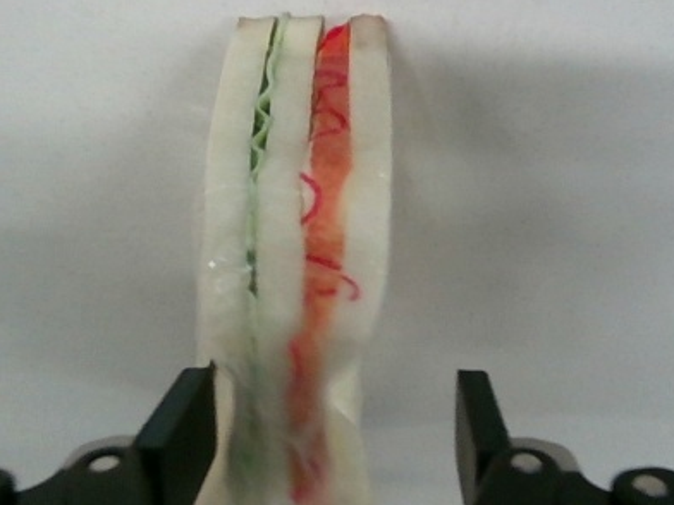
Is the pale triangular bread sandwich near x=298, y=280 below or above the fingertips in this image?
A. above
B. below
A
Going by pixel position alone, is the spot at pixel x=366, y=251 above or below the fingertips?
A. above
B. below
A
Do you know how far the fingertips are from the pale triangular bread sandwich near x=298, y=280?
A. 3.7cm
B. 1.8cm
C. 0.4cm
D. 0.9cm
A
